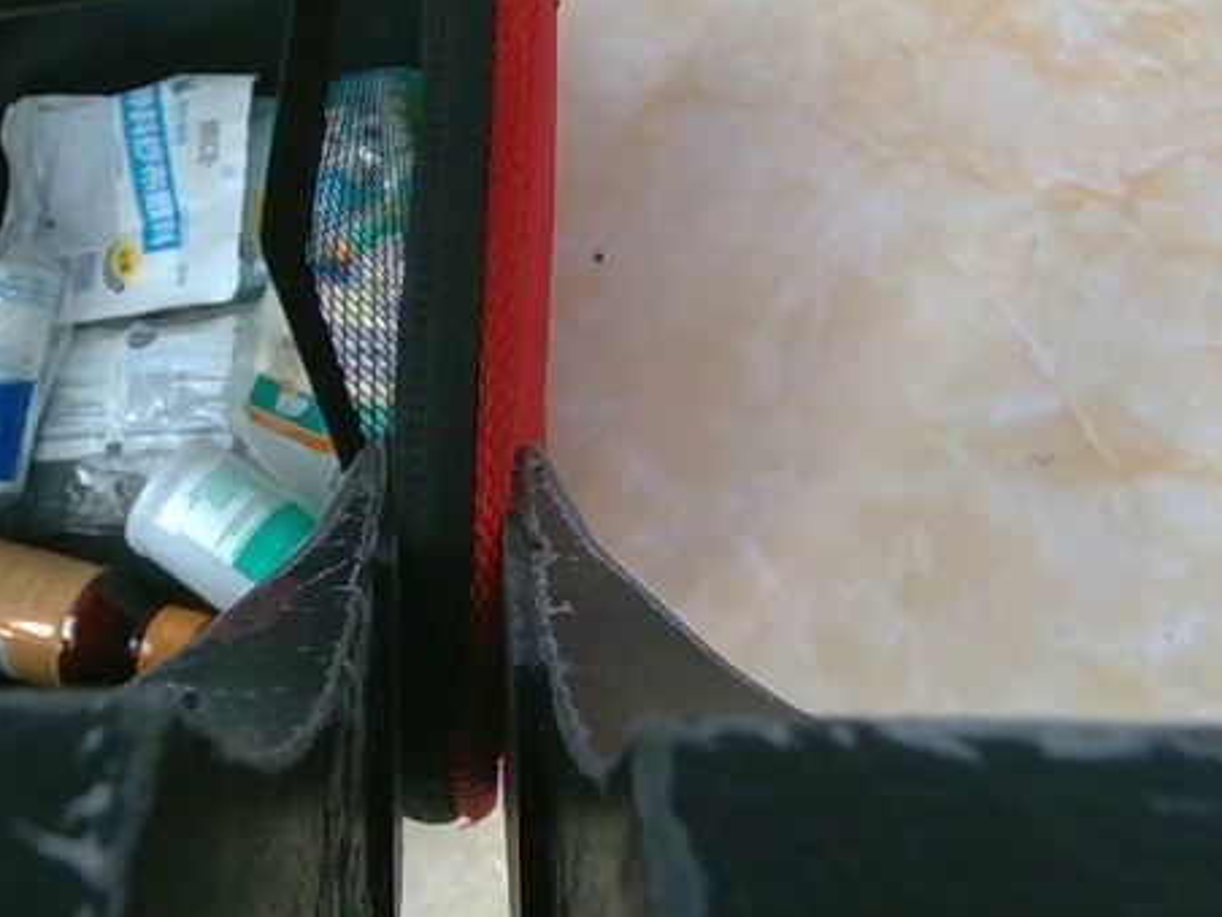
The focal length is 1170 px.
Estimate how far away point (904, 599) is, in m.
0.383
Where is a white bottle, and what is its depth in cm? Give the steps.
Location: (217, 526)
Endpoints: (176, 577), (256, 471)
Span in pixels = √((256 − 176)² + (577 − 471)²) = 133 px
Real span ≈ 4.3 cm
Depth = focal length × real span ÷ span in pixels = 1170 × 4.3 ÷ 133 = 37.8 cm
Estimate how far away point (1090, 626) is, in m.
0.371
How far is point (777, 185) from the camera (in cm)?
43.8
